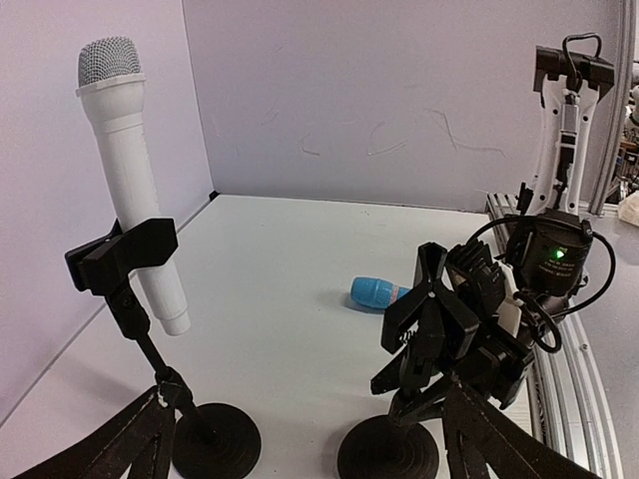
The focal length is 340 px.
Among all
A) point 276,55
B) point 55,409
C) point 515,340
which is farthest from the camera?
point 276,55

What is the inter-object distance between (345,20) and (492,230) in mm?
557

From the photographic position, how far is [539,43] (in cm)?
53.7

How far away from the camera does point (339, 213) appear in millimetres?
782

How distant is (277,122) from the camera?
814 millimetres

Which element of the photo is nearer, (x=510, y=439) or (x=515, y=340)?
(x=510, y=439)

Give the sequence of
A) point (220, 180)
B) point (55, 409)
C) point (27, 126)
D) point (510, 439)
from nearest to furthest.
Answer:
point (510, 439)
point (55, 409)
point (27, 126)
point (220, 180)

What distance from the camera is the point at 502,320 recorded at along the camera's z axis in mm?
238

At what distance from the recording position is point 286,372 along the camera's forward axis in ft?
1.40

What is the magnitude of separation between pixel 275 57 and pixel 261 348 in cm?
63.5

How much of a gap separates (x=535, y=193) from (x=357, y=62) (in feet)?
1.72

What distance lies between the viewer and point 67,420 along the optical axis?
1.134 feet

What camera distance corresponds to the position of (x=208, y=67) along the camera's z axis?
779mm

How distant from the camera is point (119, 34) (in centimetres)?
52.9

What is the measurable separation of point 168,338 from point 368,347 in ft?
1.00

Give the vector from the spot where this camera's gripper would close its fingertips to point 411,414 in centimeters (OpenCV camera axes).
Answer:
(7.0, 7.1, 11.0)

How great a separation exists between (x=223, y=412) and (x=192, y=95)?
0.76m

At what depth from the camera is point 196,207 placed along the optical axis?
890mm

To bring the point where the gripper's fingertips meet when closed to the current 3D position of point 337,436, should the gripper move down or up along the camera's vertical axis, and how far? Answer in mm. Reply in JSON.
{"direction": "down", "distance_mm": 178}

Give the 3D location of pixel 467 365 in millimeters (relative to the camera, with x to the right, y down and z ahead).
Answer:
(111, 93, 211)

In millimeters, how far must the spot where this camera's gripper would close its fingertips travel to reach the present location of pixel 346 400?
329

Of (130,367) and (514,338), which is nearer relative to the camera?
(514,338)

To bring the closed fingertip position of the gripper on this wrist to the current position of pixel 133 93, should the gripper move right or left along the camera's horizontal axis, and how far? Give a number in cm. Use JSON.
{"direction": "left", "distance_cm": 11.3}

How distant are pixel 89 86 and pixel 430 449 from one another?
0.44 metres

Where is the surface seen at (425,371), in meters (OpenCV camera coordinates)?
(0.067, 0.080, 0.178)

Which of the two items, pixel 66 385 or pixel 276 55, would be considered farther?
pixel 276 55

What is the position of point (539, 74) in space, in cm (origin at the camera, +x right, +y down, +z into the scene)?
(24.6, -17.1, 28.0)
